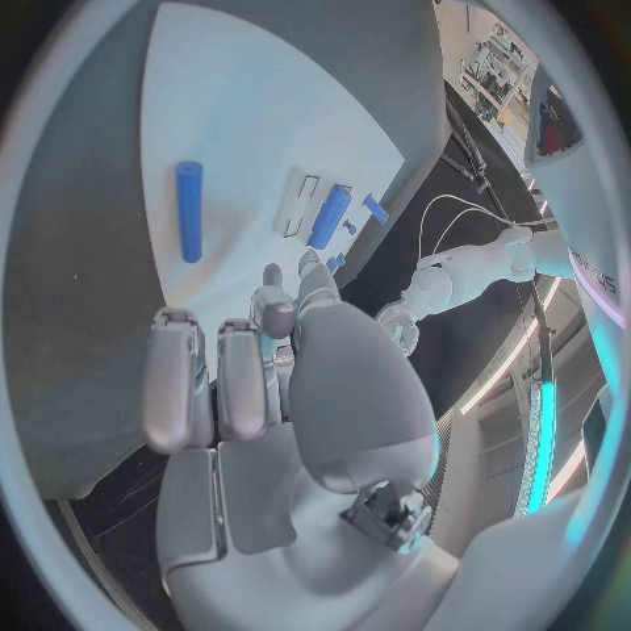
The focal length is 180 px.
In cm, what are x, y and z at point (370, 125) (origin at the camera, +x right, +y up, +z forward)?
(6.5, 16.2, 14.1)

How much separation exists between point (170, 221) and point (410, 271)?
34.33 inches

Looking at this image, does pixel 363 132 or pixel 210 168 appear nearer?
pixel 210 168

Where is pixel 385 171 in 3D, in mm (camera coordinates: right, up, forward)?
(128, 192, 243)

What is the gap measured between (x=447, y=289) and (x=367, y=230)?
231 millimetres

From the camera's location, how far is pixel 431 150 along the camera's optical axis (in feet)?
1.12

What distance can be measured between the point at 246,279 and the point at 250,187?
90 mm

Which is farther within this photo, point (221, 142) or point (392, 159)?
point (392, 159)

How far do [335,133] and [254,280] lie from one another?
0.495ft

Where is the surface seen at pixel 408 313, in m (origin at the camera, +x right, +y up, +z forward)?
(0.219, 0.002, 0.355)

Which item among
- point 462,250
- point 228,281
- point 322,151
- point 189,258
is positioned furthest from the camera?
point 462,250

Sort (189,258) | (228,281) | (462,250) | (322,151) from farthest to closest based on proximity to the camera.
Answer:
1. (462,250)
2. (228,281)
3. (322,151)
4. (189,258)

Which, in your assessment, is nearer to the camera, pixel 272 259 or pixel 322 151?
pixel 322 151

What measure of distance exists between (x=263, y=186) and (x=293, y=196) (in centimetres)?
3.8

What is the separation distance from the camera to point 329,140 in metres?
0.13

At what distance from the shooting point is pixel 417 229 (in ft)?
2.13

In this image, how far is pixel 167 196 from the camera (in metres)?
0.07

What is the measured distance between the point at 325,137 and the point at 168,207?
12.7cm

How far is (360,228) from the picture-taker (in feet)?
1.15

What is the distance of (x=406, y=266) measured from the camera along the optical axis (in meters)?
0.74

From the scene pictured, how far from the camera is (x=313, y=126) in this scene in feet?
0.35

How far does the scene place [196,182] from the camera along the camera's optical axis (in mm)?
68

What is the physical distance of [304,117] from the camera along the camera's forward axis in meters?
0.10
